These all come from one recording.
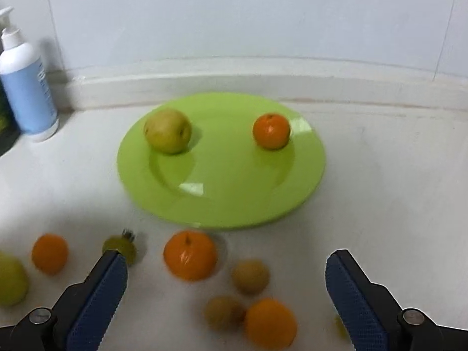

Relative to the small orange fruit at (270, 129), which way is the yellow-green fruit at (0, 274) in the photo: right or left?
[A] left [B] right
A

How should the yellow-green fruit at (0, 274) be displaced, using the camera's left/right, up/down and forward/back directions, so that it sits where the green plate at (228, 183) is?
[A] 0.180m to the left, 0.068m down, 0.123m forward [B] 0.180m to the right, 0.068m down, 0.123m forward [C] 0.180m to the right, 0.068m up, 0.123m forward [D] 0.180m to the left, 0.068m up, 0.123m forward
C

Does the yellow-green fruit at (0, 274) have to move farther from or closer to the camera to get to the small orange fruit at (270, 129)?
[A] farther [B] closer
A

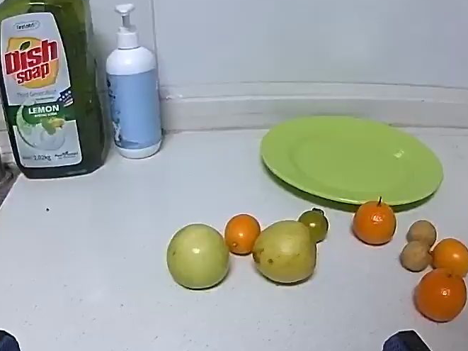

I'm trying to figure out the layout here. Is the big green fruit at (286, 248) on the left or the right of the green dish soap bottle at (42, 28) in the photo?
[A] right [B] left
A

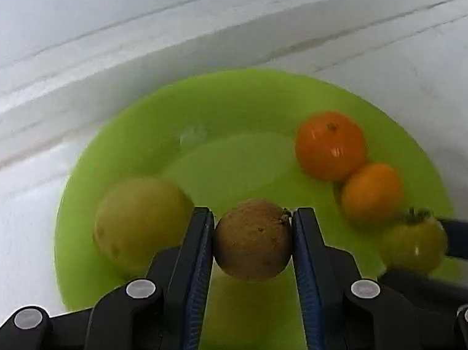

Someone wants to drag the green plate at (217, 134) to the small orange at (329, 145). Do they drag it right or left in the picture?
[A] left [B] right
B

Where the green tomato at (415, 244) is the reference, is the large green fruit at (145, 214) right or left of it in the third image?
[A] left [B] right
A

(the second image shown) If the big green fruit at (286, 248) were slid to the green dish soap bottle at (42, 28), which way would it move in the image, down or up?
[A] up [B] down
A

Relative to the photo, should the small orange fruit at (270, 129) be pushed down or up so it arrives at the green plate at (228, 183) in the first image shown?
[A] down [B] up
A

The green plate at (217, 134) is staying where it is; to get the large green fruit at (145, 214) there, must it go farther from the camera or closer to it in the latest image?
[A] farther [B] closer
A

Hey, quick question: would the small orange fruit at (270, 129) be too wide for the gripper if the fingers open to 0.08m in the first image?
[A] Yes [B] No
B

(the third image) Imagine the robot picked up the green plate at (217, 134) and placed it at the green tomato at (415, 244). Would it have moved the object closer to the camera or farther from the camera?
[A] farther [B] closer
B

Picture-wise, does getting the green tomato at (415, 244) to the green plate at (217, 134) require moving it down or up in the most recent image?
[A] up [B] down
A

